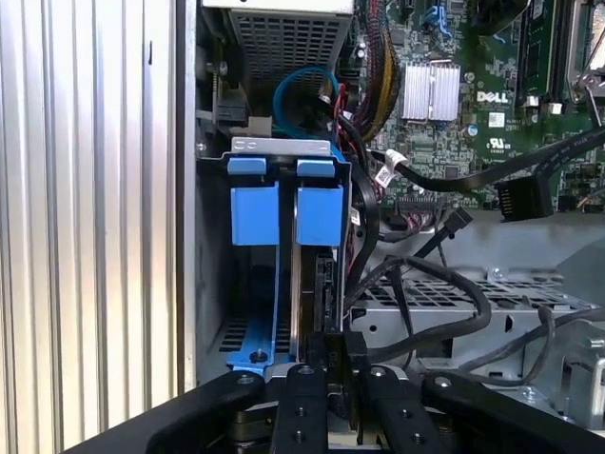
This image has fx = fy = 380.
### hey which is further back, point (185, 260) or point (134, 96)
It would be point (134, 96).

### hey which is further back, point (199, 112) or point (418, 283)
It would be point (418, 283).

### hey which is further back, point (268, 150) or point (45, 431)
It would be point (45, 431).

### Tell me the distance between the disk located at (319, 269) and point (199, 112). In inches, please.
I'd say 3.5 in.

